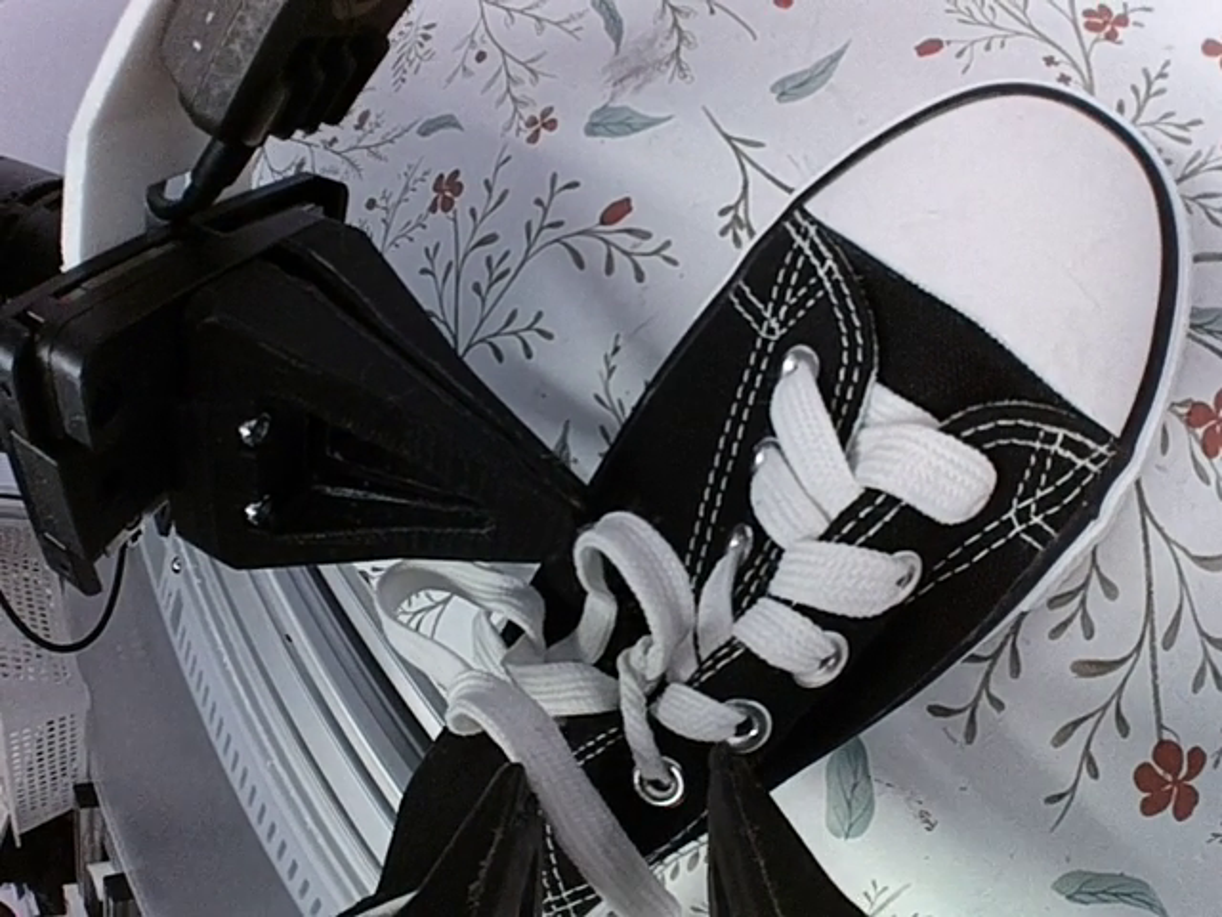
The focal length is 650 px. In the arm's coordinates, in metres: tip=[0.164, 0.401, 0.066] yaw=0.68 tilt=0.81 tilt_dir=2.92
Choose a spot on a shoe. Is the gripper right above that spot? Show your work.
Shoe: at (902, 421)
Where the gripper would land: (660, 768)
Error right in the image: about 0.042 m
Error up in the image: about 0.055 m
Image right, in the arm's axes = (cos(yaw), sin(yaw)) = (cos(0.68), sin(0.68)) = (0.778, 0.629)
Image up, in the arm's axes = (-sin(yaw), cos(yaw)) = (-0.629, 0.778)
Move = error right * image right + error up * image up = 0.042 * (0.778, 0.629) + 0.055 * (-0.629, 0.778) = (-0.002, 0.069) m
New position = tip + move = (0.164, 0.401) + (-0.002, 0.069) = (0.162, 0.470) m
Length of the move = sqrt((-0.002)^2 + 0.069^2) = 0.069 m
Lined up (within 0.02 m)? 0.069 >= 0.02, so no
